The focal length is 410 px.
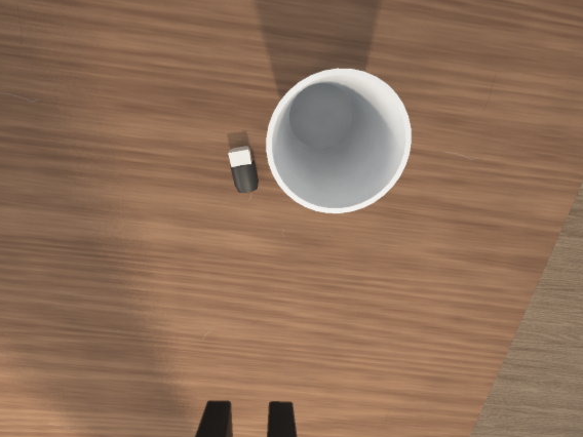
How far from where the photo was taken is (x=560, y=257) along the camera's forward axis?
4.199ft

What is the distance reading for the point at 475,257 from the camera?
38.0 cm

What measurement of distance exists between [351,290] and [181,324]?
171mm

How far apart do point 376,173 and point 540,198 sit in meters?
0.196

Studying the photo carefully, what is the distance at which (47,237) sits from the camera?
0.360m

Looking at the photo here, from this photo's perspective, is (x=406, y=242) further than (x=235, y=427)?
No

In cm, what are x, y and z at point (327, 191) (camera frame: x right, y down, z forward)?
(2.3, -1.7, 26.1)

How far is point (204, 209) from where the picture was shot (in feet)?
1.161

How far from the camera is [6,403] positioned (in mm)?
434

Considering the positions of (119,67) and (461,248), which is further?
(461,248)

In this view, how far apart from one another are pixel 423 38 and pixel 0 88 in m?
0.322

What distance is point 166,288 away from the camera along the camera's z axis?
15.10 inches

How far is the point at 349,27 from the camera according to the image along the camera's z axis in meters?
0.302

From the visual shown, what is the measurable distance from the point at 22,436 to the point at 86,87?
1.317 ft

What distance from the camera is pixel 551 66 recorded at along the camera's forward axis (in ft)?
1.038

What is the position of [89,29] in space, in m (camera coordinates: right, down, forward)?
(-0.146, -0.137, 0.298)

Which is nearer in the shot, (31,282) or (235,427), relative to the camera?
(31,282)
